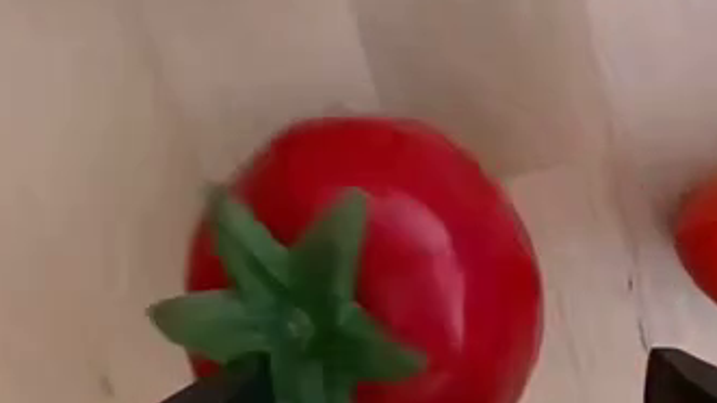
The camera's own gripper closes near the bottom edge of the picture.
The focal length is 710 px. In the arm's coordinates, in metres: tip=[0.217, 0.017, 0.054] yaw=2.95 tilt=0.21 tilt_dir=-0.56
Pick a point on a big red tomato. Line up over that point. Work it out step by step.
Big red tomato: pixel (371, 306)
Spot straight below the gripper: (461, 387)
Offset right in the image ~ -0.015 m
Offset up in the image ~ 0.012 m
Image right, in the arm's axes = (cos(yaw), sin(yaw)) = (cos(2.95), sin(2.95)) = (-0.982, 0.190)
Image up, in the arm's axes = (-sin(yaw), cos(yaw)) = (-0.190, -0.982)
Move = offset right * image right + offset up * image up = -0.015 * (-0.982, 0.190) + 0.012 * (-0.190, -0.982) = (0.012, -0.015) m
New position = tip + move = (0.217, 0.017) + (0.012, -0.015) = (0.229, 0.002) m
Distance to move = sqrt(0.012**2 + (-0.015)**2) = 0.019 m
Lined up before the move (within 0.02 m)? 0.019 < 0.02, so yes
